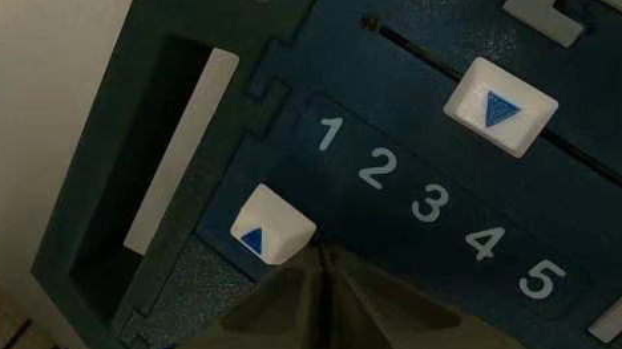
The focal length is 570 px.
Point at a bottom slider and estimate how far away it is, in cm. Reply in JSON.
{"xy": [274, 224], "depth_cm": 14.9}
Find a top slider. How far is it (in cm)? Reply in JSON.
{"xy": [500, 108], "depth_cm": 10.8}
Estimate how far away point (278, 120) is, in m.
0.146
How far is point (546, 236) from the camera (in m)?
0.125
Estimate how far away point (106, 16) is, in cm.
26.3
